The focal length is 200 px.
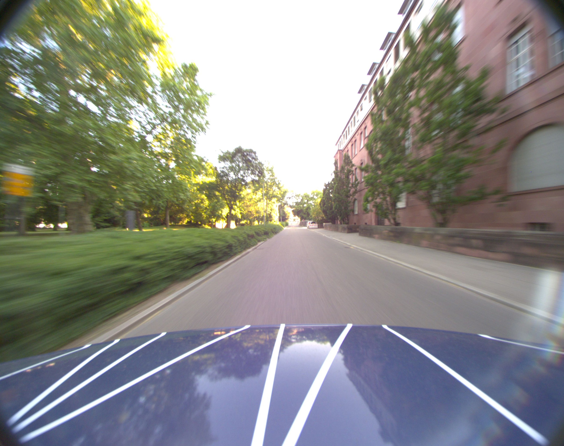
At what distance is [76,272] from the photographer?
10.2ft

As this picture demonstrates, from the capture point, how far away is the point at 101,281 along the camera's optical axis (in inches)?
124

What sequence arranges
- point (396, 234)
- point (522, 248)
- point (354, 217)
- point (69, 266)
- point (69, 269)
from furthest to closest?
point (354, 217)
point (396, 234)
point (522, 248)
point (69, 266)
point (69, 269)

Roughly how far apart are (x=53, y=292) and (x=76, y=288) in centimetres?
21

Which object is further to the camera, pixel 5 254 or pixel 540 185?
pixel 540 185

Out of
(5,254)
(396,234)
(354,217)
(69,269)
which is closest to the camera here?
(69,269)

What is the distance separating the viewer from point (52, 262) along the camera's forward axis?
3.68 meters

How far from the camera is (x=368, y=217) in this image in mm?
25051

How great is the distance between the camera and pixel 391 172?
1112 centimetres

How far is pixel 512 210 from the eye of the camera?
852 cm

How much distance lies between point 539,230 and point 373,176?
806cm

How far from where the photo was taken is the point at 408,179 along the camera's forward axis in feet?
34.1

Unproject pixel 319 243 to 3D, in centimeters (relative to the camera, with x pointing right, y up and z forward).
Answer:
(291, -149, 1587)

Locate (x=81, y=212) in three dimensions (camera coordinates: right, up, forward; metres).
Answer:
(-19.51, 1.22, 19.17)

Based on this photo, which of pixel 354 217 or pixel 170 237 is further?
pixel 354 217

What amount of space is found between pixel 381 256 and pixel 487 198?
15.6 ft

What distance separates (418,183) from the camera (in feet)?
34.3

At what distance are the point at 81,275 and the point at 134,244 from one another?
2.95 metres

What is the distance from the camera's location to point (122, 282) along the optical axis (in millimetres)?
3606

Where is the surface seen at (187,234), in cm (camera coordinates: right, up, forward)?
(-442, -44, 912)

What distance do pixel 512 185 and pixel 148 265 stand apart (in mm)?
14103

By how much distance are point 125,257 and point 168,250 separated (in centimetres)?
149
